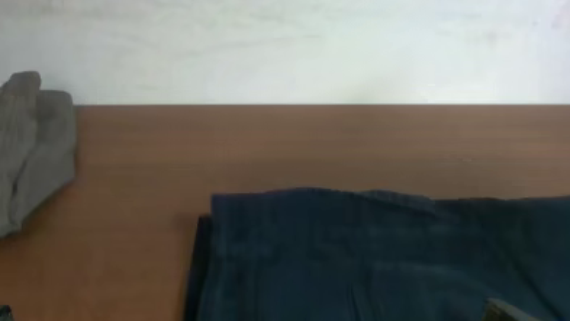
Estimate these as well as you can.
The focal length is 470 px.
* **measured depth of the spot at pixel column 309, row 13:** 59.1 cm
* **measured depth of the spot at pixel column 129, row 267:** 34.9 cm
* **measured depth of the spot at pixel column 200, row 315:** 31.5 cm
